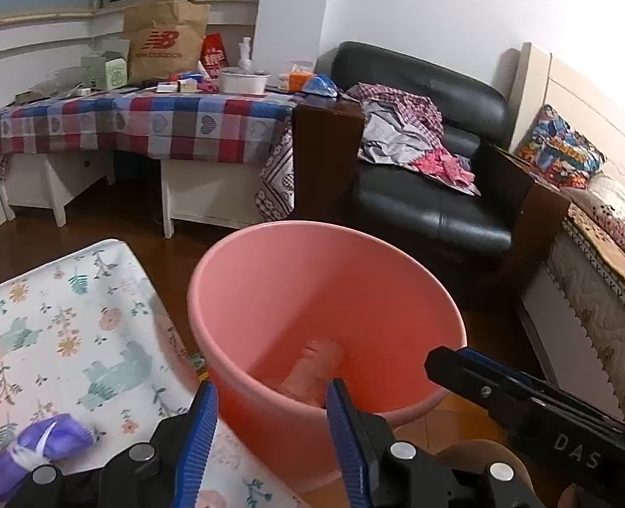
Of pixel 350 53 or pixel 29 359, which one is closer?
pixel 29 359

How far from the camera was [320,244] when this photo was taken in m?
0.352

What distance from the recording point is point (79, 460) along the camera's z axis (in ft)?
0.458

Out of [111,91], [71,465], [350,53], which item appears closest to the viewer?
[71,465]

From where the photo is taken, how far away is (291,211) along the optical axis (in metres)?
0.981

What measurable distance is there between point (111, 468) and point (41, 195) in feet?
4.902

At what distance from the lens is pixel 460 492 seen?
0.200 feet

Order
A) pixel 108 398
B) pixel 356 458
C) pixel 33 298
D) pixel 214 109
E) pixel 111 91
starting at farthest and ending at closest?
1. pixel 111 91
2. pixel 214 109
3. pixel 33 298
4. pixel 108 398
5. pixel 356 458

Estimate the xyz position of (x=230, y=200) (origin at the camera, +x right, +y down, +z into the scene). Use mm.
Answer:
(-267, -182, 1083)

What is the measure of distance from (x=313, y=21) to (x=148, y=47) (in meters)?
0.682

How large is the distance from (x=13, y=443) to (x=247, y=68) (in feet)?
3.894

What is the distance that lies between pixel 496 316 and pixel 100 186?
1877 mm

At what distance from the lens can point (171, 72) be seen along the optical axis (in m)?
1.101

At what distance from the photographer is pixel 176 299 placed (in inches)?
36.72

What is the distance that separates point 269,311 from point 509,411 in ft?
0.955

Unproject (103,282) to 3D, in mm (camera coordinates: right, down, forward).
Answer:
(-187, 20, 262)

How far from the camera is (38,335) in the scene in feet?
0.666

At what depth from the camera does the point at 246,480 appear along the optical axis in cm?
15.4

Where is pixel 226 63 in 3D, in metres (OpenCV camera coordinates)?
(-0.385, -0.951, 1.427)

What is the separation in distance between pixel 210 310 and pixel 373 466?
0.204 metres

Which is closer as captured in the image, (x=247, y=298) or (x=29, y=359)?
(x=29, y=359)

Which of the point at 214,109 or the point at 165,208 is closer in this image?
the point at 214,109

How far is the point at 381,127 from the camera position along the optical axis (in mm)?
1107
